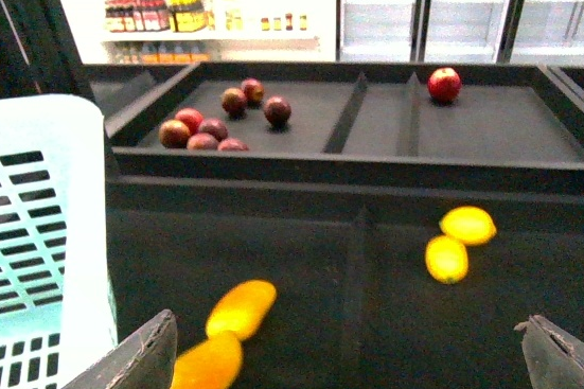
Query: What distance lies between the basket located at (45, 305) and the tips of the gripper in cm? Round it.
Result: 37 cm
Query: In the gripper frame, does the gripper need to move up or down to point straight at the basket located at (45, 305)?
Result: down
